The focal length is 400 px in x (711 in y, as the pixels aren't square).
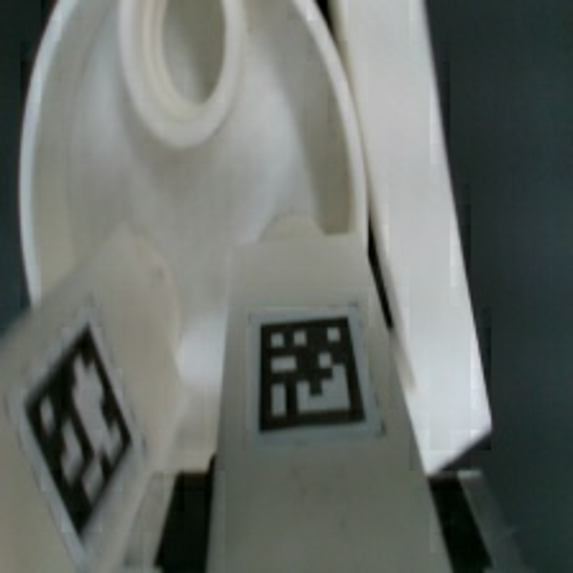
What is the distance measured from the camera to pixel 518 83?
140 mm

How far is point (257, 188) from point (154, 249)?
37mm

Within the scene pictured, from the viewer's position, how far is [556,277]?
0.504 ft

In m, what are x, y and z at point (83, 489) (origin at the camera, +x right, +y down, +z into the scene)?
(-0.047, 0.026, 0.091)

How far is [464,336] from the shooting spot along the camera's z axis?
0.12 m

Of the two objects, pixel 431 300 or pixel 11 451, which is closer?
pixel 11 451

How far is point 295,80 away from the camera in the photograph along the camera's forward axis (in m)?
0.13

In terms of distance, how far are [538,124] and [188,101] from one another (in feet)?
0.40

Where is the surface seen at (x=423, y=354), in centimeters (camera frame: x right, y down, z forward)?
(4.1, 1.3, 12.6)

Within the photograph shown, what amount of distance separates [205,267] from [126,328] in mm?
34

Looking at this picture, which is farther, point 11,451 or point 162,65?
point 162,65

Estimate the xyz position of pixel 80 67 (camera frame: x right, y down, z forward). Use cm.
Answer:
(-6.4, -3.7, 12.4)

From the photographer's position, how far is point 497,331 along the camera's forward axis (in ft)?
0.52

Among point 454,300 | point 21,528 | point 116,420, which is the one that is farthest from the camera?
point 454,300

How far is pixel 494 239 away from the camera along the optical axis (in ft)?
0.49

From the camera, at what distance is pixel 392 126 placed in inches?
4.44

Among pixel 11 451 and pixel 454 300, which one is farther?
pixel 454 300

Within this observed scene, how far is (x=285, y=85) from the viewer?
5.11 inches

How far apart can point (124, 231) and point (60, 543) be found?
2.15 inches

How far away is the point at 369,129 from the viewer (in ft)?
0.37

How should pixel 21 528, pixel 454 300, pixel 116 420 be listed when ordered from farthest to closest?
pixel 454 300 → pixel 116 420 → pixel 21 528

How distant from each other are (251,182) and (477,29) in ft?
0.27

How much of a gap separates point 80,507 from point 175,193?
0.214ft
